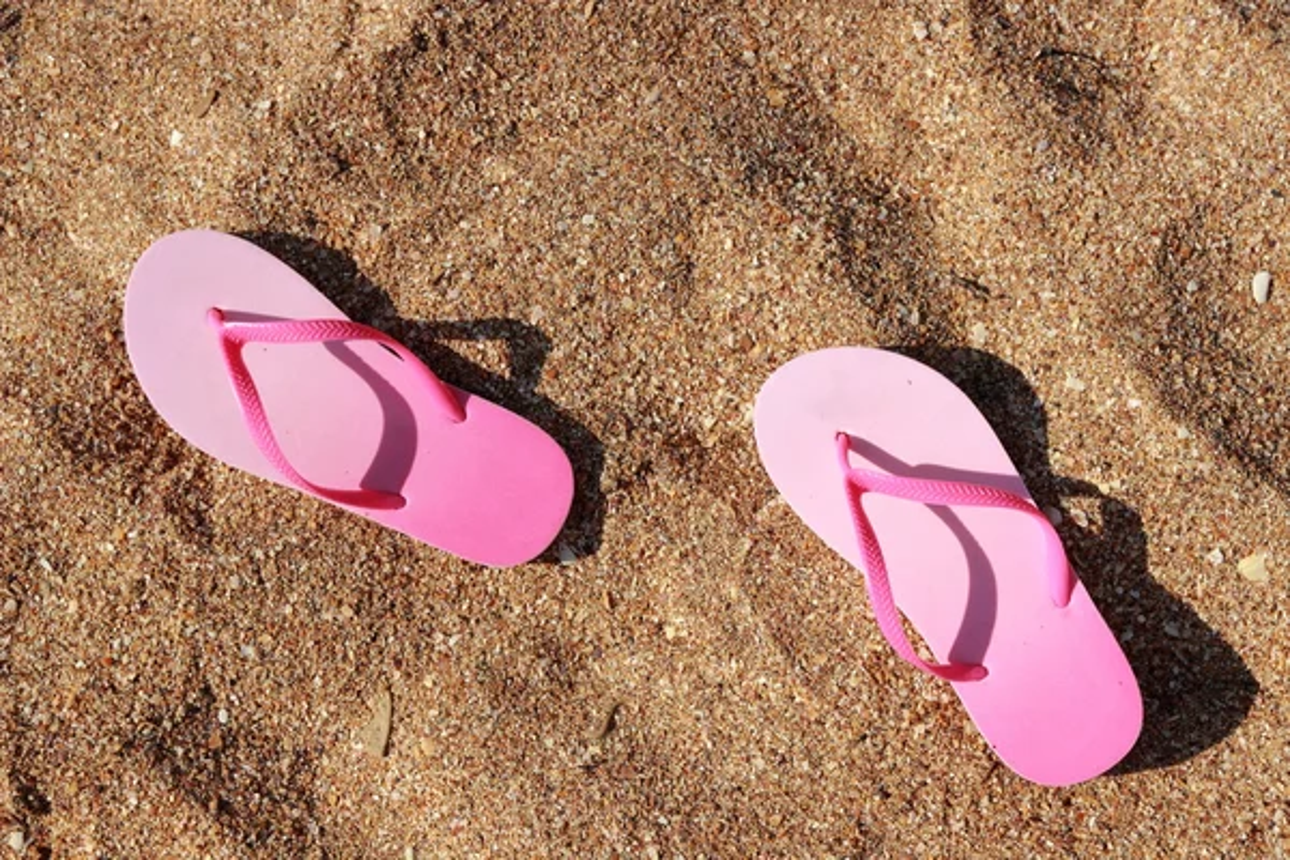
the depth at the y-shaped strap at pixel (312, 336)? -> 33.5 in
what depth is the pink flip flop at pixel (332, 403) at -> 35.4 in
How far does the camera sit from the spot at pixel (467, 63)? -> 35.1 in
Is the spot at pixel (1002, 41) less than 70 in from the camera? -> yes
